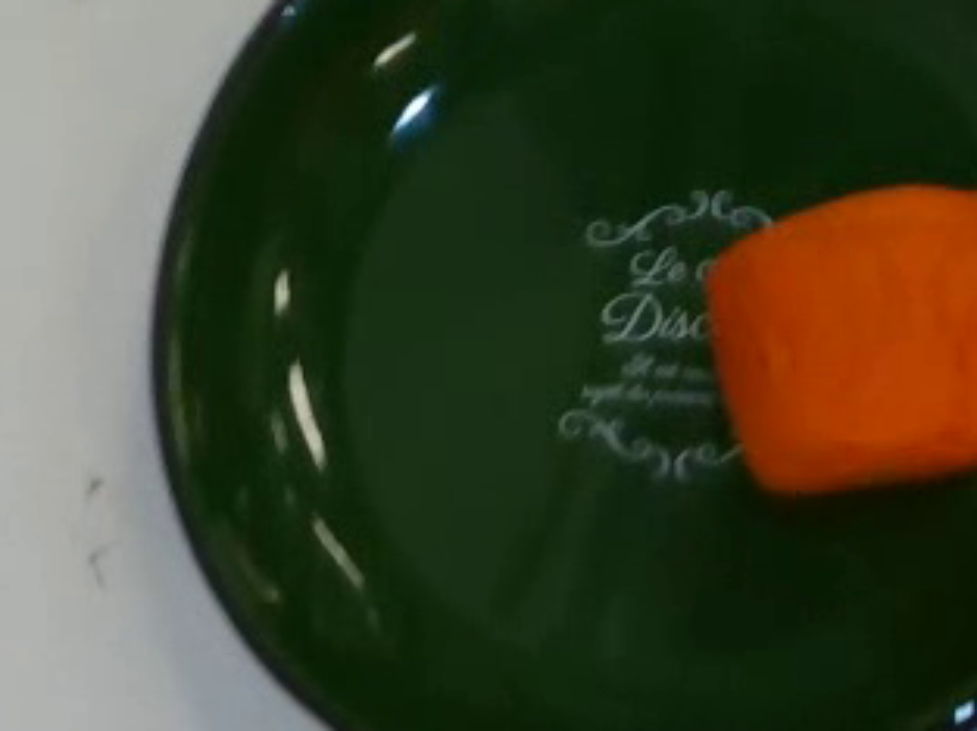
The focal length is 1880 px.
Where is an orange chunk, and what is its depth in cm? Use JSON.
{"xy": [866, 342], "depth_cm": 35.0}
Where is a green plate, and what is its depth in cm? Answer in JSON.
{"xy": [479, 523], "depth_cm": 42.8}
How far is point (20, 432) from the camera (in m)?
0.47
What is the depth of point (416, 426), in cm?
43.5
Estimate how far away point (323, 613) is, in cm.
42.0
